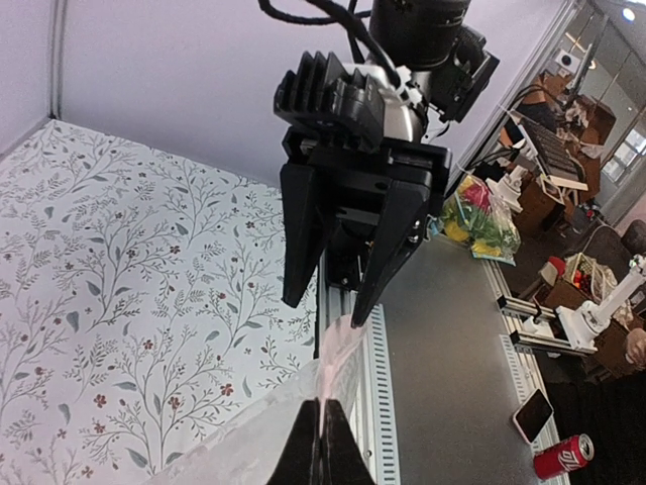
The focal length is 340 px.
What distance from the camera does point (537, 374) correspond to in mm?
676

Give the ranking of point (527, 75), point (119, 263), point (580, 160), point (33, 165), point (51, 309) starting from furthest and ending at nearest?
point (580, 160) > point (527, 75) > point (33, 165) > point (119, 263) > point (51, 309)

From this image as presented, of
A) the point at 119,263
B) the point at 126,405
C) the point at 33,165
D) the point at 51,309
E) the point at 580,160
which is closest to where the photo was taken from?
the point at 126,405

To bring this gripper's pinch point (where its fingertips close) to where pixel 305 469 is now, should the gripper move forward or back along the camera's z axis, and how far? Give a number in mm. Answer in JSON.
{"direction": "back", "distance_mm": 34}

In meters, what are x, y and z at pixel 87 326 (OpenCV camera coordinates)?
(-0.318, 0.122, 0.388)

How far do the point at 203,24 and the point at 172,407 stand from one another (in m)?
0.68

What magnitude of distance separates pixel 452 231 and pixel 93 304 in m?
0.85

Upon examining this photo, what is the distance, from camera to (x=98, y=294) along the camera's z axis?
42.6 cm

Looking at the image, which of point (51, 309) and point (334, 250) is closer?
point (51, 309)

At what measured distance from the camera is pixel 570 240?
3811 mm

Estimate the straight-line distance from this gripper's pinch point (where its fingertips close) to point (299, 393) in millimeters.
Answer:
391

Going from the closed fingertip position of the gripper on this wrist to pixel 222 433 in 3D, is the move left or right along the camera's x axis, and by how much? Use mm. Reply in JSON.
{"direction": "left", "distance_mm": 121}

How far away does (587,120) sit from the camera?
313.9 cm

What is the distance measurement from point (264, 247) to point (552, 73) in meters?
0.73

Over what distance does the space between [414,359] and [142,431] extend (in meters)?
0.46

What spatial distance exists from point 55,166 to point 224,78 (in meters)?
0.40

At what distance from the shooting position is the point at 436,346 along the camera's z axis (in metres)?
0.62

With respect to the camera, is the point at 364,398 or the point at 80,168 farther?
the point at 80,168

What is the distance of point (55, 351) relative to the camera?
1.122ft

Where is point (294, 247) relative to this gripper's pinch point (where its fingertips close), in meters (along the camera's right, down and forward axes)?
(-0.014, -0.047, 0.098)

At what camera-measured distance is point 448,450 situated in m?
0.46

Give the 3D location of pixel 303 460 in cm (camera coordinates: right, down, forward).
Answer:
(-0.3, 4.7, 6.3)

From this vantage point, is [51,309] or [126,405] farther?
[51,309]

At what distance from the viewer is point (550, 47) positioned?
0.56 m

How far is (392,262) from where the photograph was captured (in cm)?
18.3

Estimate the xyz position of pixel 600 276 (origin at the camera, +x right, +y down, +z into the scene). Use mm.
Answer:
(1187, 162, 1118)

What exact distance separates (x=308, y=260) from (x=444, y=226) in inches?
31.00
